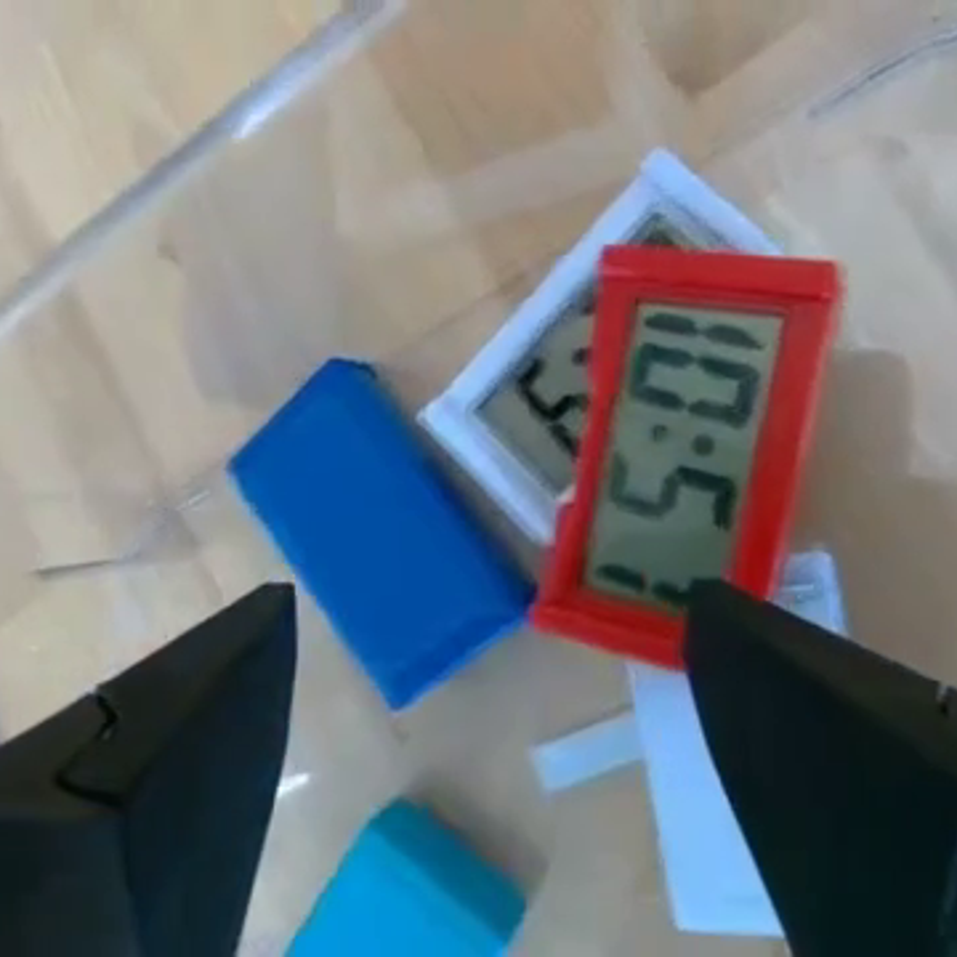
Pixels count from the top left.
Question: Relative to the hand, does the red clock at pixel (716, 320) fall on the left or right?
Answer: right

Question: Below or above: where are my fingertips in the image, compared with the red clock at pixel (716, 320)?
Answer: below

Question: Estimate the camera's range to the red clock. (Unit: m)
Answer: 0.127 m

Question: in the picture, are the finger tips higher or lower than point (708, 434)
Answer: lower

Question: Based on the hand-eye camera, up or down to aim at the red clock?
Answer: up

